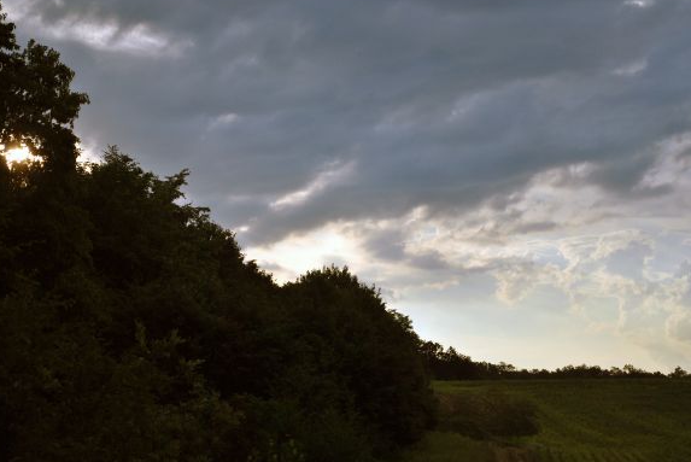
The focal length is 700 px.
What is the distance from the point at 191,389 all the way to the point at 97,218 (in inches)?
500

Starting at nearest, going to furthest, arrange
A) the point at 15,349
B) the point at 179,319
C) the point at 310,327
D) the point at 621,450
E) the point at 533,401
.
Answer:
the point at 15,349
the point at 179,319
the point at 310,327
the point at 621,450
the point at 533,401

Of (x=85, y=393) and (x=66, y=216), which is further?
(x=66, y=216)

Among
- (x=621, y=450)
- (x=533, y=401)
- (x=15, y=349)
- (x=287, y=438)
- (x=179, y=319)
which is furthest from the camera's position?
(x=533, y=401)

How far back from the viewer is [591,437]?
52.3 metres

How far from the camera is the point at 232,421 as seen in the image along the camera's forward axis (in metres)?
19.6

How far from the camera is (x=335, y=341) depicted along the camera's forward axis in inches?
1238

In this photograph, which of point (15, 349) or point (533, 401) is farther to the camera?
point (533, 401)

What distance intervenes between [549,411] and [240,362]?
52770mm

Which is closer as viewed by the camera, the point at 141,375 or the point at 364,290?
the point at 141,375

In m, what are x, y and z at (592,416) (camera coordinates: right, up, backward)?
(23.85, -17.92, -67.65)

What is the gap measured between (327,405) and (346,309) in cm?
1001

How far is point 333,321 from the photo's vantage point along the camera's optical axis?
3203cm

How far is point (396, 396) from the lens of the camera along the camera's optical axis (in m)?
33.9

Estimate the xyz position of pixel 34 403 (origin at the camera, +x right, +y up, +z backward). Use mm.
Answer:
(-4445, -2464, -10050)

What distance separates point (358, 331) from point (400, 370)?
113 inches

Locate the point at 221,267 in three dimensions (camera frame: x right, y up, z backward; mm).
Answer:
(-9232, -2691, -52227)

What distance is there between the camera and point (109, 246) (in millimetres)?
29825

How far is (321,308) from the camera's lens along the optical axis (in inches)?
1296

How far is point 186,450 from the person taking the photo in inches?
727

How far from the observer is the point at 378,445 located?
97.9ft

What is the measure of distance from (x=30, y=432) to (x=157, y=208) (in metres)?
26.3

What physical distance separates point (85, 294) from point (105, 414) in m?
11.8
